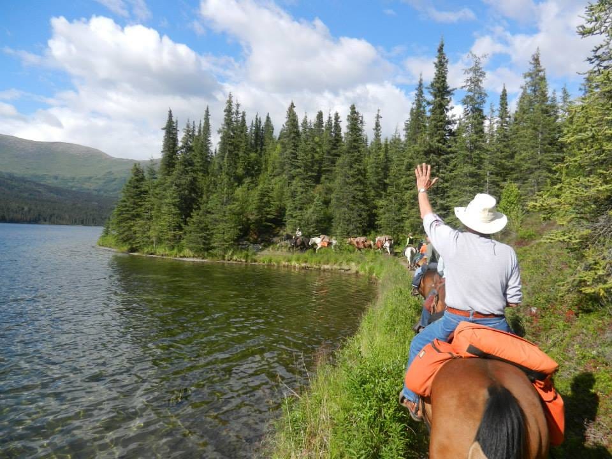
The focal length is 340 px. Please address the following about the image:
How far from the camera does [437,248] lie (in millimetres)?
3473

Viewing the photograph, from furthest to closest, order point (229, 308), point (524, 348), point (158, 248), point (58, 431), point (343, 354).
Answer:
1. point (158, 248)
2. point (229, 308)
3. point (343, 354)
4. point (58, 431)
5. point (524, 348)

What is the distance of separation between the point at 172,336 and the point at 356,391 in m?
8.68

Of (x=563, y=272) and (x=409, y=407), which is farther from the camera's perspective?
(x=563, y=272)

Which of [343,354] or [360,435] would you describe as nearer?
[360,435]

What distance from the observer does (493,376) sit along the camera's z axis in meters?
2.87

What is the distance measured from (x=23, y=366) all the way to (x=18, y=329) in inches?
152

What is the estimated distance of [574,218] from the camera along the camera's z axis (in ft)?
25.5

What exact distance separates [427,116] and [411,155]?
8.04 m

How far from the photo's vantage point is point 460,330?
3246 millimetres

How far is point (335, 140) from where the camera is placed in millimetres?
58438

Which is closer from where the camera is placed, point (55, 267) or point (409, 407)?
point (409, 407)

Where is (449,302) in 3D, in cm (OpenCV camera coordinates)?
(154, 79, 364)

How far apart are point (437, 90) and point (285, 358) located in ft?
89.2

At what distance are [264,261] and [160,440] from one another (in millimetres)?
30685

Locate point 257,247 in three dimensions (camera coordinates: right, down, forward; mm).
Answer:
(-5981, 2179, 42062)

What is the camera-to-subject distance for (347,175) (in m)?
43.4

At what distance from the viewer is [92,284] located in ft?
68.6

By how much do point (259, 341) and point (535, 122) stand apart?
103ft

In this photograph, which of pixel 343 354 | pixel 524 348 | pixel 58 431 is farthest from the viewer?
pixel 343 354

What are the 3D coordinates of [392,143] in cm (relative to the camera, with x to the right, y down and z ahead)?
(1713, -1700, 6712)

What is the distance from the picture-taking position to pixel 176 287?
822 inches

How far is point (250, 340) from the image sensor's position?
38.0 ft
